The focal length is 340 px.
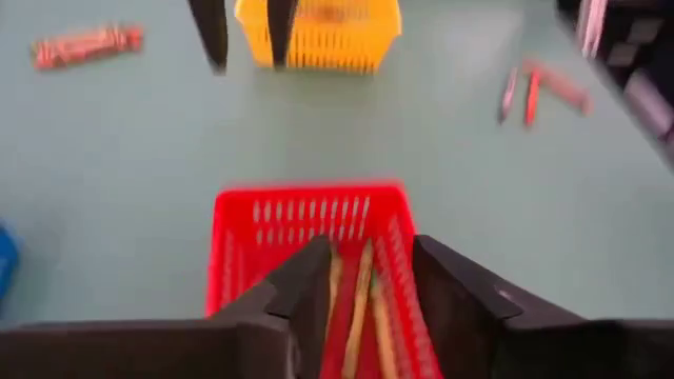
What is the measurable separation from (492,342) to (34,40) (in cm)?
46.9

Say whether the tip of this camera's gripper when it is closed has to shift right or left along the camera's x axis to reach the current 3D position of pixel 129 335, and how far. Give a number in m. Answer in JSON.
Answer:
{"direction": "left", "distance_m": 0.032}

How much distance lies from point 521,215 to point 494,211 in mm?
25

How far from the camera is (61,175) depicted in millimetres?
261

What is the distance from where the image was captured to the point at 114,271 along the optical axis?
0.745 ft

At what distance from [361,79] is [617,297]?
300 millimetres

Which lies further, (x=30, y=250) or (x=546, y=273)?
(x=546, y=273)

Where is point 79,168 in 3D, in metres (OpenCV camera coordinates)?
(-0.206, -0.019, 0.266)

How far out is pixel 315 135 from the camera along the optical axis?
316 mm

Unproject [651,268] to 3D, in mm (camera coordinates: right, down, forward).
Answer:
(257, 63, 279)

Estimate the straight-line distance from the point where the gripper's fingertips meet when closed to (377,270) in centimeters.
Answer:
13.7

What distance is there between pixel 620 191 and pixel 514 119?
0.120m

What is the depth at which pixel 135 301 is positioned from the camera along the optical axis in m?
0.218

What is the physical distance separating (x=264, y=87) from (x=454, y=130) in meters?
0.196

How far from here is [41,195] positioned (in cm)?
25.0

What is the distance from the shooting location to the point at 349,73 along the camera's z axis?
0.372 meters

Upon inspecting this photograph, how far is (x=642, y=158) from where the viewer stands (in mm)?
352

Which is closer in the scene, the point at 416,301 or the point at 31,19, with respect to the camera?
the point at 416,301

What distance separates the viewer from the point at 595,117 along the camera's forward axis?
1.246 ft

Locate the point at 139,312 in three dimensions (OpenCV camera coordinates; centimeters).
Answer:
(-12.8, 7.6, 21.5)

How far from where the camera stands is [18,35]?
33.8 centimetres

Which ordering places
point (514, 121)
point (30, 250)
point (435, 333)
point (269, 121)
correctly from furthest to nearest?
point (514, 121)
point (269, 121)
point (30, 250)
point (435, 333)

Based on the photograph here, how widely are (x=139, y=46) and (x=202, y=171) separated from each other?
0.182m

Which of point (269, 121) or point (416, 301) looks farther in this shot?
point (269, 121)

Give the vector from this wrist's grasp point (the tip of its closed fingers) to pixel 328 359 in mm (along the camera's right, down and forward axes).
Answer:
(-18, 84, 99)

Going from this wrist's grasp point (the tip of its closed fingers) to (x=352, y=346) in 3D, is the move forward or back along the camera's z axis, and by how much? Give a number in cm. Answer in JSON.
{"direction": "forward", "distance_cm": 10.0}

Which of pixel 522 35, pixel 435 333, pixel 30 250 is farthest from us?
pixel 522 35
